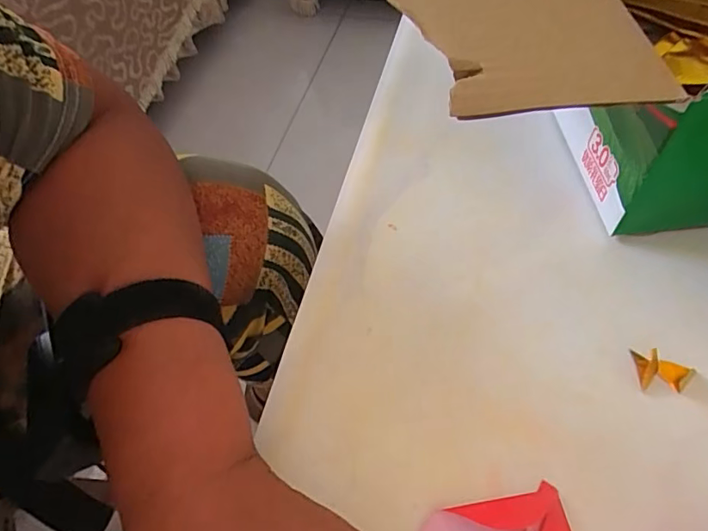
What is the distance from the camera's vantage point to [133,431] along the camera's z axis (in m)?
0.209

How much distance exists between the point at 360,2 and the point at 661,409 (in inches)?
55.19

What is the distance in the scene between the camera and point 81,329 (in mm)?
241

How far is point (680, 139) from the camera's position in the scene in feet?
0.787

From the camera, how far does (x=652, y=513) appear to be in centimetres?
23.6

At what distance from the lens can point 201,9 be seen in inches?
45.77

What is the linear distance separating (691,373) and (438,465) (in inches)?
5.74

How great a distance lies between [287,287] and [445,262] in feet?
0.391

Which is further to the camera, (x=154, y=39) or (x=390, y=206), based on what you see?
(x=154, y=39)

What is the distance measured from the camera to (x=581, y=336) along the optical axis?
0.285m

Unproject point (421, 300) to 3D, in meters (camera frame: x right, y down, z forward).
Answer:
(0.041, 0.021, 0.305)

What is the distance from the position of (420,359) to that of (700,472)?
144 millimetres

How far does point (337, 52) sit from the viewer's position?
3.908ft

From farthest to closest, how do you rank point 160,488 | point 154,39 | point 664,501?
point 154,39, point 664,501, point 160,488

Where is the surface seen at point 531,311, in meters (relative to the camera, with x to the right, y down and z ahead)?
(0.105, 0.027, 0.295)

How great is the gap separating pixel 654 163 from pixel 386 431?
0.198 m

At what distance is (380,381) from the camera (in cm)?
27.8

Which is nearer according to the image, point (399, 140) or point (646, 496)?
point (646, 496)

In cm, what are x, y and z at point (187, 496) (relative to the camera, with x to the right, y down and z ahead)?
(-6.1, 8.5, 19.6)

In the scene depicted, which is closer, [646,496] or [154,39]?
[646,496]

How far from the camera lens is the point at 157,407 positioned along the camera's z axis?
21.2 cm

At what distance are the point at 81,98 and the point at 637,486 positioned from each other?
0.340 metres

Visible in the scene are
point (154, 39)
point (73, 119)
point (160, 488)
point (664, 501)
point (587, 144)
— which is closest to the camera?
point (160, 488)
